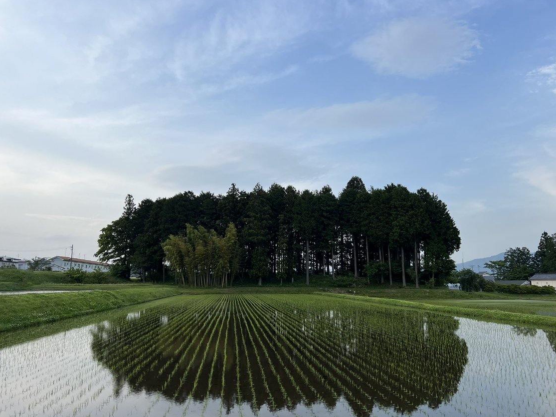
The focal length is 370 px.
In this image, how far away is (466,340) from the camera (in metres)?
12.6

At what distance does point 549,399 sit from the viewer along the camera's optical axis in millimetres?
6557

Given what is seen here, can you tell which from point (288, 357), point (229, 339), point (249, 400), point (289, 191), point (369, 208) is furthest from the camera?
point (289, 191)

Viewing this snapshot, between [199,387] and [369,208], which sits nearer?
[199,387]

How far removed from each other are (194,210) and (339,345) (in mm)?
49461

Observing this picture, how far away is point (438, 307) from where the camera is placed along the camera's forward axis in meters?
23.5

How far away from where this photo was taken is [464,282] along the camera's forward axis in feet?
152

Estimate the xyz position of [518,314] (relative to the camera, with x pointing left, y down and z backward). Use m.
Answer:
(-12.10, 5.37, -18.35)

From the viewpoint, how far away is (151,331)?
13827 millimetres

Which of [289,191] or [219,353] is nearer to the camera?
[219,353]

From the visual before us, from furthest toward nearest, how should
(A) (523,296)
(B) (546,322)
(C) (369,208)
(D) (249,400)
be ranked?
(C) (369,208) → (A) (523,296) → (B) (546,322) → (D) (249,400)

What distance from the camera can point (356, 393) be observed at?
6.76 meters

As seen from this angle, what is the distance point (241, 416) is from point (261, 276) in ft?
154

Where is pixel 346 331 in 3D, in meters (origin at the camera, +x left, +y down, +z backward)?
(-2.67, 4.81, -14.32)

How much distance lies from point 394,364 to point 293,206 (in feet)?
151

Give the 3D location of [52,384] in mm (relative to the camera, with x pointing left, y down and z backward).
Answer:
(4474, 3488, -7335)

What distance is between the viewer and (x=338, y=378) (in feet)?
25.3

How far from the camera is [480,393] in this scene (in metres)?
6.95

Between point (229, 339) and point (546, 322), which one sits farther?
point (546, 322)

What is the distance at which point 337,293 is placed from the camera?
40004mm

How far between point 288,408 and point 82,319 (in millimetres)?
14232

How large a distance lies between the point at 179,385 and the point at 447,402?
494cm

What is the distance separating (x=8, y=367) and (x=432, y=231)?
4801 centimetres
